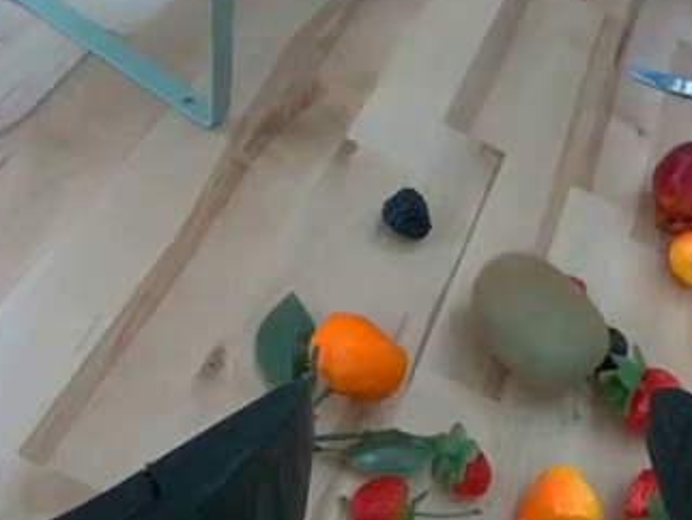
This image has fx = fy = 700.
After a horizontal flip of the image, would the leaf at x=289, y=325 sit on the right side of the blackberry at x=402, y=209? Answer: yes
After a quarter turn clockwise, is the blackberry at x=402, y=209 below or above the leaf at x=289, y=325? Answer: below
